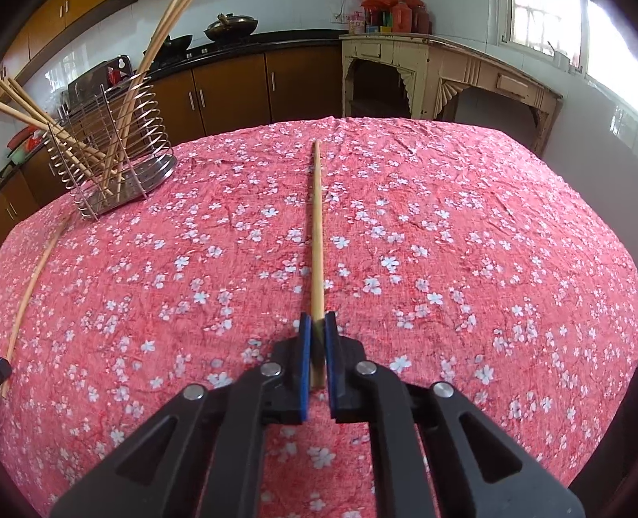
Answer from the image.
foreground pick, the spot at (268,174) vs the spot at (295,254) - the spot at (295,254)
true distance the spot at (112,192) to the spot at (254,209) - 18.0 centimeters
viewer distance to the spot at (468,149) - 29.6 centimeters
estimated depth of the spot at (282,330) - 12.9 centimeters
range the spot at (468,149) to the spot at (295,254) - 31.4 centimeters
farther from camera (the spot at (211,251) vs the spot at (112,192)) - the spot at (112,192)
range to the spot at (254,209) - 19.5 centimeters
